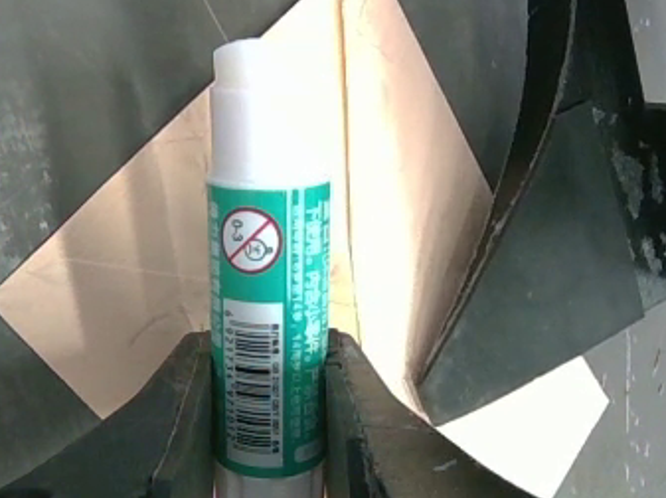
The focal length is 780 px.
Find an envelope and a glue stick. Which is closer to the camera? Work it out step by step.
Envelope: at (103, 301), depth ≈ 14.2 cm
Glue stick: at (269, 168), depth ≈ 11.4 cm
Comparison: 11.4 < 14.2
Closer to the camera: glue stick
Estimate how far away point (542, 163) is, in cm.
17.5
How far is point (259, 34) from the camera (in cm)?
16.0
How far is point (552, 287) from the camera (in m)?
0.186
